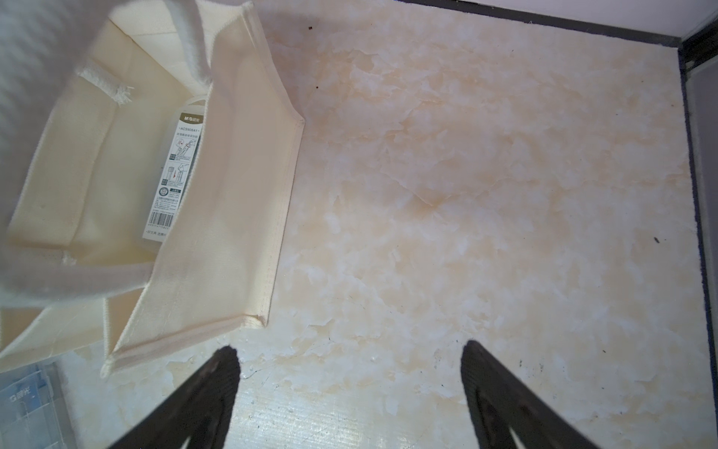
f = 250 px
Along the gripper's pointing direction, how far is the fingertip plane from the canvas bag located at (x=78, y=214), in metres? 0.098 metres.
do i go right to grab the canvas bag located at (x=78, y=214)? No.
